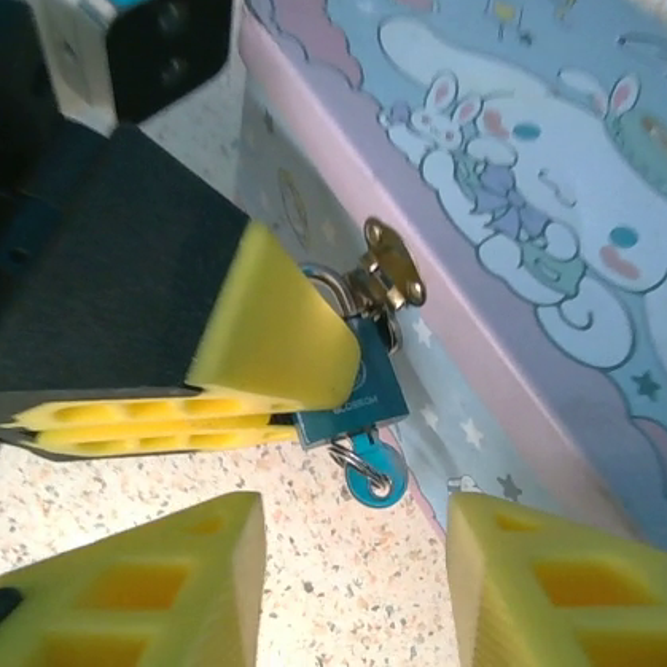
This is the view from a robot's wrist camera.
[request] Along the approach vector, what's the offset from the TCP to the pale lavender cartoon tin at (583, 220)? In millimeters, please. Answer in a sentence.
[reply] The remaining forward travel before the fingers are even with the pale lavender cartoon tin at (583, 220) is 69 mm.
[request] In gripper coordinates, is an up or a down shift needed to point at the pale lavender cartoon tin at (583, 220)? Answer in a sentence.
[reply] For pointing at the pale lavender cartoon tin at (583, 220), the required vertical shift in gripper coordinates is up.
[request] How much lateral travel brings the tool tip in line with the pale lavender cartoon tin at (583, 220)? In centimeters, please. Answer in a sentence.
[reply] Measured left/right from the fingertips, the pale lavender cartoon tin at (583, 220) sits 5.3 cm right.
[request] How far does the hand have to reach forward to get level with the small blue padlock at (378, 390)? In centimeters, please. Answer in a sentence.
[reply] Looking down the gripper's axis, the fingertips are behind the small blue padlock at (378, 390) by 4.7 cm.
